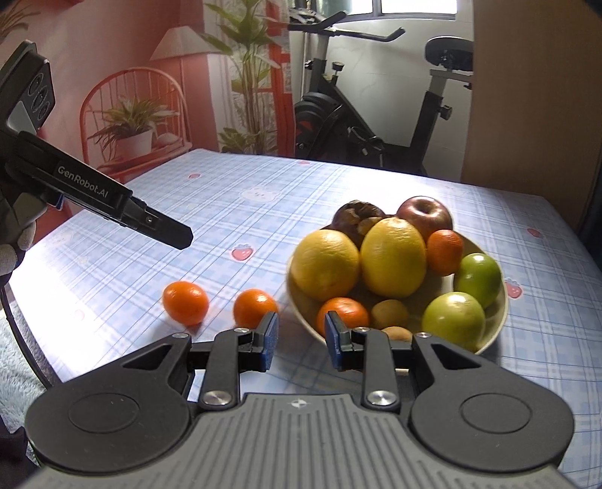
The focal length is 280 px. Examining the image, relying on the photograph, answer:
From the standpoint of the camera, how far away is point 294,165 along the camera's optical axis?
20.59 inches

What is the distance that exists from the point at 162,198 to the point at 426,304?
41.9cm

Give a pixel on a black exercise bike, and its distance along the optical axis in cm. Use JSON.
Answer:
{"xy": [356, 114], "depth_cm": 103.1}

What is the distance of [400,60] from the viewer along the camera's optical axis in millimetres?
993

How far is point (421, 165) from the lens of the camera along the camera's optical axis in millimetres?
931

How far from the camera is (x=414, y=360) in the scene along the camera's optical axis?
0.080m

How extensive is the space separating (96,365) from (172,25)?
1.015 metres

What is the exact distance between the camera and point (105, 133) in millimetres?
718

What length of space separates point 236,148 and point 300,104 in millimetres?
387

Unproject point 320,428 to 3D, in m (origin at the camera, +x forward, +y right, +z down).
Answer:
(0.048, 0.005, 0.035)

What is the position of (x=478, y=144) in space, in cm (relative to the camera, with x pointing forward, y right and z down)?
(47.1, 37.8, -21.6)

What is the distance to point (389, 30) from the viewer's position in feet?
3.068

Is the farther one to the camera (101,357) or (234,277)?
(234,277)

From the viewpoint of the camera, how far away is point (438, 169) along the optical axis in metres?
1.017

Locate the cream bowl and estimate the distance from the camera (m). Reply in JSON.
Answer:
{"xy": [496, 323], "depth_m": 0.162}

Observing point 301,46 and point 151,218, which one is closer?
point 151,218

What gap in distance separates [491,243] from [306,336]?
25.0 centimetres

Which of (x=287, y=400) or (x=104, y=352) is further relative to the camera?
(x=104, y=352)

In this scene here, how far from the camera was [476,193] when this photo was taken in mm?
401
